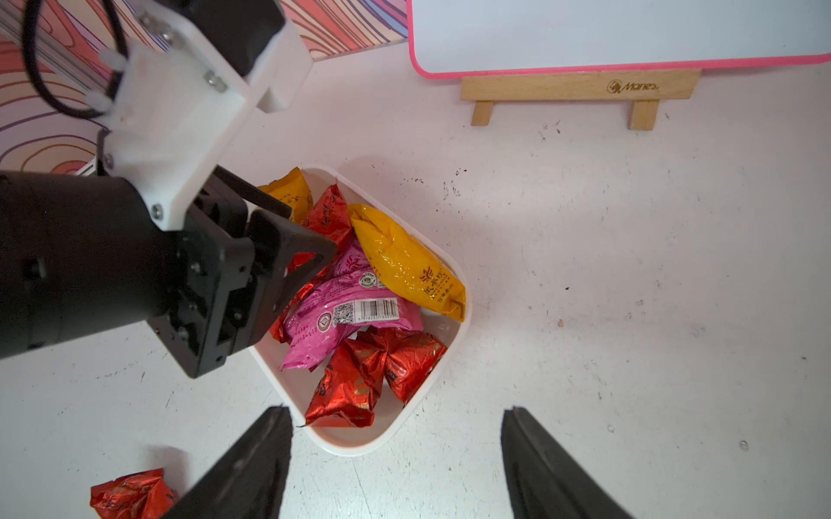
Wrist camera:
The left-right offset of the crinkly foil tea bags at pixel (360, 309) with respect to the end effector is 3.6 cm to the left.
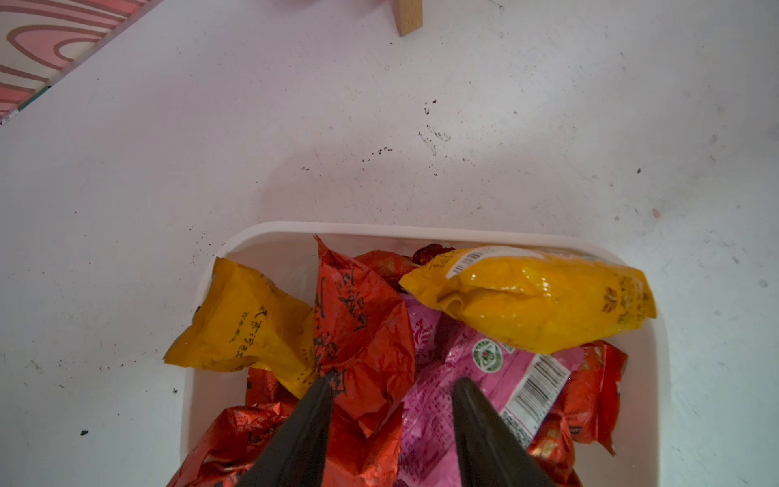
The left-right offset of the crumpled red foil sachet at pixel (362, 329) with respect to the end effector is 1.3 cm to the left.
